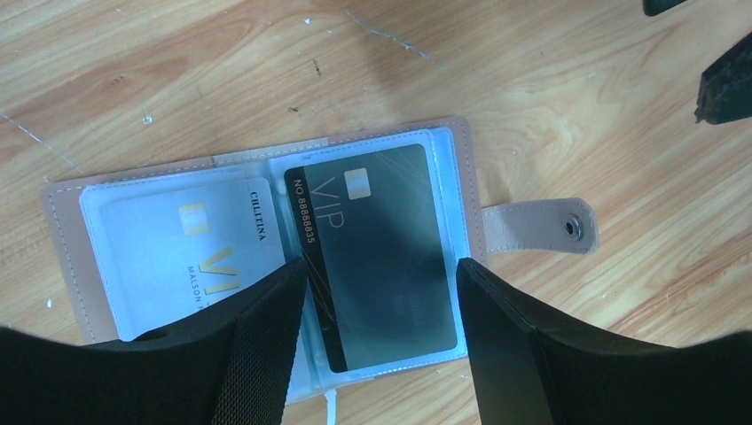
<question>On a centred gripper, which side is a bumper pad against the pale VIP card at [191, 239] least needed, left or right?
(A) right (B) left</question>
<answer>A</answer>
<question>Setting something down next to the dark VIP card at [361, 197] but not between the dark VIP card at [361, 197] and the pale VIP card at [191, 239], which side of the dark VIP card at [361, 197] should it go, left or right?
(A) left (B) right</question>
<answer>B</answer>
